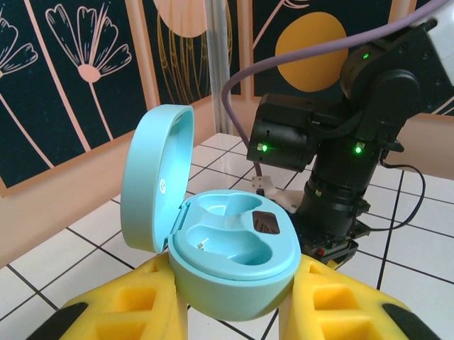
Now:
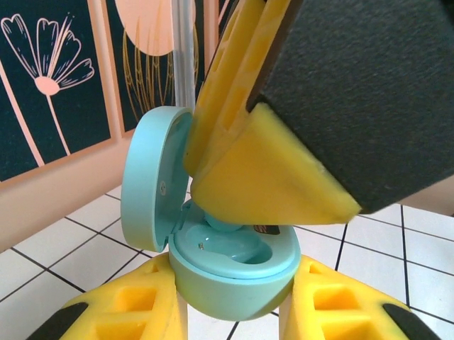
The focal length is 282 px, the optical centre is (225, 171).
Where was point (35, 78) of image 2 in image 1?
[78, 67]
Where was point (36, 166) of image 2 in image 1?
[83, 152]
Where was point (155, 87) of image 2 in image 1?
[190, 69]
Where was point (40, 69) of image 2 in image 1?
[82, 57]
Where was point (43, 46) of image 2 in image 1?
[84, 34]
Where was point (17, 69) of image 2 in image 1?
[62, 58]
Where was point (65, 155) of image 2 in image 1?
[109, 140]
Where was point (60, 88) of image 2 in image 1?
[101, 75]
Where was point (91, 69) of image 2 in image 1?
[128, 55]
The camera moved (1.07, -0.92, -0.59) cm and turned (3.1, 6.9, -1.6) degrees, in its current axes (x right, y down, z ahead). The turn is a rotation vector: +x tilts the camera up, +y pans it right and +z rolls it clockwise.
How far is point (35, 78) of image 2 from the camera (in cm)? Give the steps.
Same point in image 1: (78, 67)
Lens distortion: small
Corrected for the turn = (78, 67) rotated by (-3.1, -6.9, 1.6) degrees = (38, 72)
Shift in y = 72 − 78 = -6 px, too small to triangulate
Depth by eye ≈ 46.5 cm
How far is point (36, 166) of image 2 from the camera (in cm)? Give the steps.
Same point in image 1: (83, 152)
Lens distortion: small
Corrected for the turn = (83, 152) rotated by (-3.1, -6.9, 1.6) degrees = (38, 162)
Shift in y = 162 − 166 = -4 px, too small to triangulate
Depth by eye ≈ 49.8 cm
